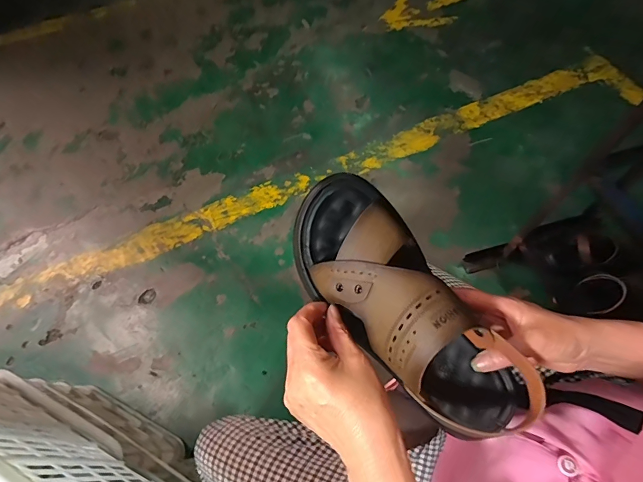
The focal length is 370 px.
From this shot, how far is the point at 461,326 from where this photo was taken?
0.903 feet

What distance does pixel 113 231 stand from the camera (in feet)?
3.93

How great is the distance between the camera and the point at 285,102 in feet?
4.85

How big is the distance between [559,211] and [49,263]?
1.52 metres

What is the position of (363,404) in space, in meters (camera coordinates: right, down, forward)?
(0.031, 0.121, 0.277)

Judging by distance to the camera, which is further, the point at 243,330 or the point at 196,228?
the point at 196,228

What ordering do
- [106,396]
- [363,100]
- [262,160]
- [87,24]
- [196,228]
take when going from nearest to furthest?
[106,396] < [196,228] < [262,160] < [363,100] < [87,24]

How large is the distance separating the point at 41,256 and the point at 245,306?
686mm

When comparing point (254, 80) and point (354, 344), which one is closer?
point (354, 344)

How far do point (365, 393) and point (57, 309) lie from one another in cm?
112.8

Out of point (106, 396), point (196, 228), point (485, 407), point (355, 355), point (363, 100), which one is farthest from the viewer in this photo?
point (363, 100)

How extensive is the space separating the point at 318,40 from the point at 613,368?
1701mm

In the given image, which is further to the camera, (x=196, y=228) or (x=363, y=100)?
(x=363, y=100)

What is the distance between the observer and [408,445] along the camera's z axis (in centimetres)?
47.9

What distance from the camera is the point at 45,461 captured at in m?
0.46

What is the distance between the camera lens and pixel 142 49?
1536 millimetres

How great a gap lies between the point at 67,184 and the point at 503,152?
60.85 inches

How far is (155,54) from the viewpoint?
5.032ft

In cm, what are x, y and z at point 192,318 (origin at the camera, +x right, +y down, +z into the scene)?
(-36.8, 22.3, 107.0)

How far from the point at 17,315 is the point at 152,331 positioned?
40.1 cm

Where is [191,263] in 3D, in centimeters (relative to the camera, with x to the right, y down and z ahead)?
(-39.7, 7.0, 114.2)

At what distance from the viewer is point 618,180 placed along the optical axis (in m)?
0.84

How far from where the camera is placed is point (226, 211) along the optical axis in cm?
121.9
